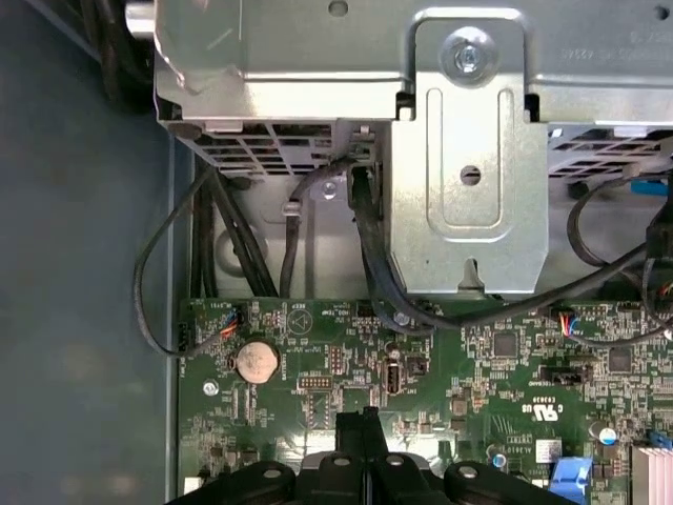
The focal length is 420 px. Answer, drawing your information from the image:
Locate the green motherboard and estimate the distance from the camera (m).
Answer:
[317,347], 0.207 m

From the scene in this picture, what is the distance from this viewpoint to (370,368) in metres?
0.207

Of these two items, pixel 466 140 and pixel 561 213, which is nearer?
pixel 466 140

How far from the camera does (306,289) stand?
0.222 m

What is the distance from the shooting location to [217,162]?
18.6cm

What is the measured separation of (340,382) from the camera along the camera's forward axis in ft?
0.677

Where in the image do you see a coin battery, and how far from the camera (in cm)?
(253,361), 20.1 cm

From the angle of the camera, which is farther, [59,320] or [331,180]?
[331,180]

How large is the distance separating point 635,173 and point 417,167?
129 mm

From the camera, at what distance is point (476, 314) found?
0.198m

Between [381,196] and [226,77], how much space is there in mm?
62

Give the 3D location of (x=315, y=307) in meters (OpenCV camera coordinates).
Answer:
(-0.009, 0.025, 0.207)

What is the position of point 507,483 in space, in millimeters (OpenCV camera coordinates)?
(40, 52, 95)

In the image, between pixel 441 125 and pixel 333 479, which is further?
pixel 441 125

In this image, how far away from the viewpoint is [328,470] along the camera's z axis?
0.328ft

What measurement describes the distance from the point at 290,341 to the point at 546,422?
134 mm

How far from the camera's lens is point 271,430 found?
206mm

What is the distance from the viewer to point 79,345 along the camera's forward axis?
0.432 feet

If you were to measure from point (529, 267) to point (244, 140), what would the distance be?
0.108 metres
